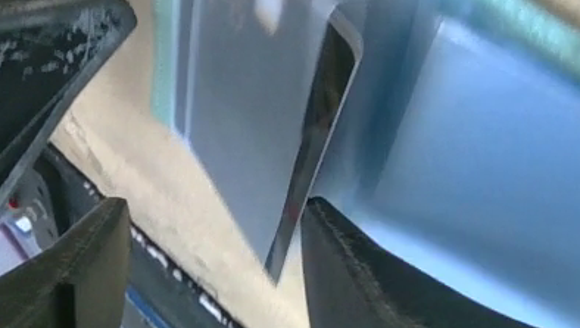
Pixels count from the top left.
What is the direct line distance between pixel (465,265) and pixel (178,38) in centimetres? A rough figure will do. 10
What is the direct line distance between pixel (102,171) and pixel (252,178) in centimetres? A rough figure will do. 15
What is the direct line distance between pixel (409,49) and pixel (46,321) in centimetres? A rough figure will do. 8
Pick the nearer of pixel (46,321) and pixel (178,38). pixel (46,321)
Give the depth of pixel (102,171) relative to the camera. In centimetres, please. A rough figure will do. 30
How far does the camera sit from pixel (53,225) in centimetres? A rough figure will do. 36
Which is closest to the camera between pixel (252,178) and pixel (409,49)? pixel (409,49)
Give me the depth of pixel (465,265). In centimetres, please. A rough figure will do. 14
